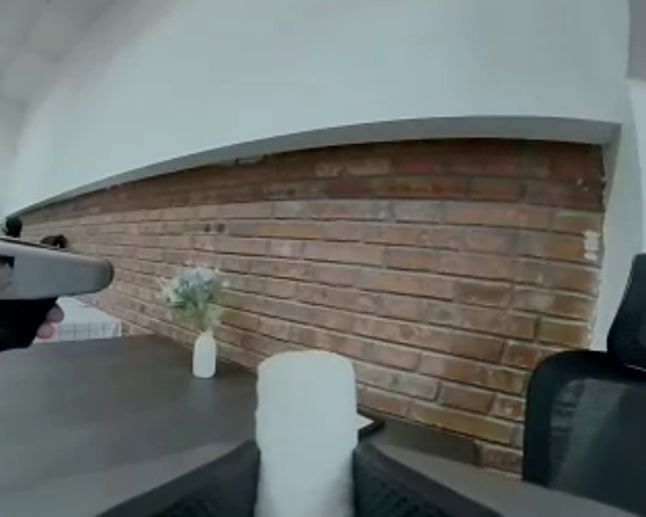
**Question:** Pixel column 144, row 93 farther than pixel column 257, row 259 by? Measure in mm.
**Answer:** 247 mm

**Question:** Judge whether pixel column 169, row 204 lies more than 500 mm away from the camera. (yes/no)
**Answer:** yes

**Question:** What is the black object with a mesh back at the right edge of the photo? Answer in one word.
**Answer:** Chair

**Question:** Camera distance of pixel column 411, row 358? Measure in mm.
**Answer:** 666 mm

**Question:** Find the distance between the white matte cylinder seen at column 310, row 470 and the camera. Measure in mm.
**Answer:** 91 mm

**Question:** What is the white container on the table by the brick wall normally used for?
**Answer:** It is normally used for holding flowers.

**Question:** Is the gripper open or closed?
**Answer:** The gripper looks closed around a white cylindrical object.

